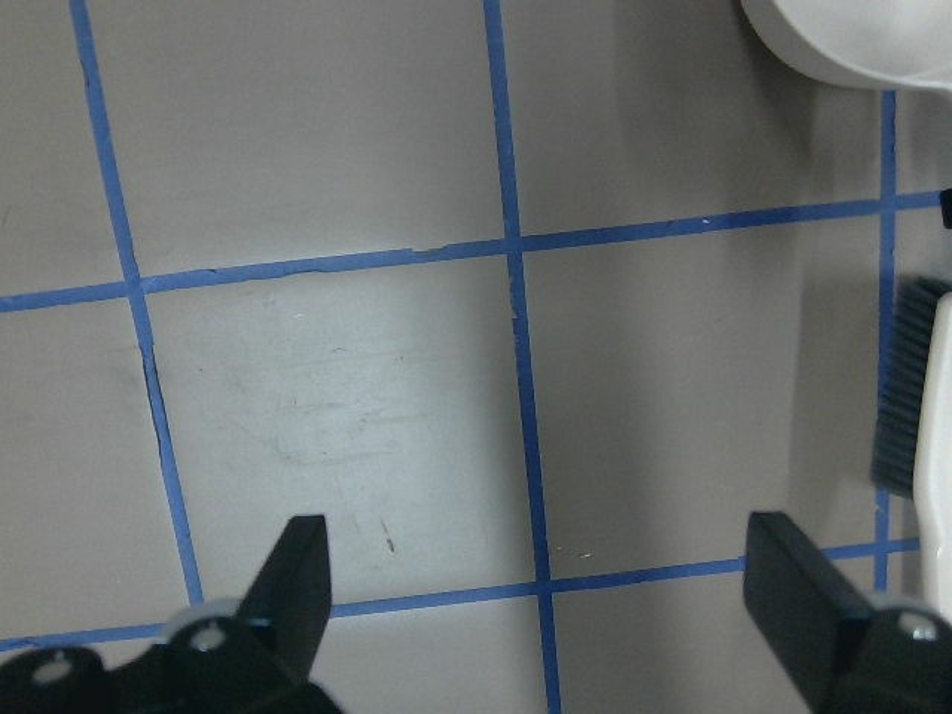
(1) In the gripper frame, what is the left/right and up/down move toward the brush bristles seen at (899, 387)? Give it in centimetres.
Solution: Right 25.6cm and down 4.6cm.
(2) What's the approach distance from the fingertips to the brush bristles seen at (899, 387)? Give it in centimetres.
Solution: 30.8cm.
